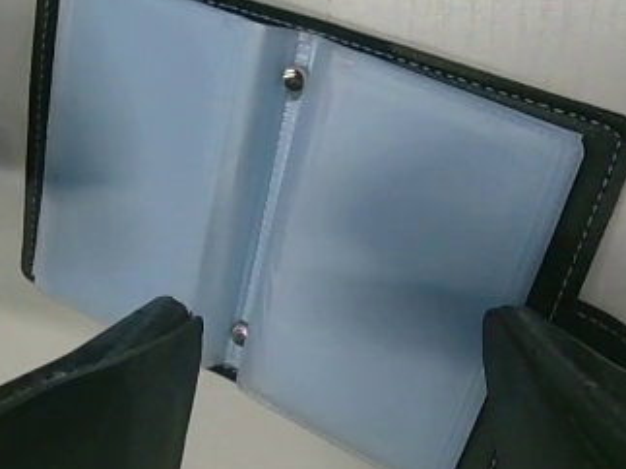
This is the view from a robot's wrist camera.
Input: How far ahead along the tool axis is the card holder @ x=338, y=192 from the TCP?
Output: Approx. 4.3 centimeters.
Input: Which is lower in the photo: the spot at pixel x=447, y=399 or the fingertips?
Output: The spot at pixel x=447, y=399.
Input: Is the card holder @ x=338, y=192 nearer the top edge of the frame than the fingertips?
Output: Yes.
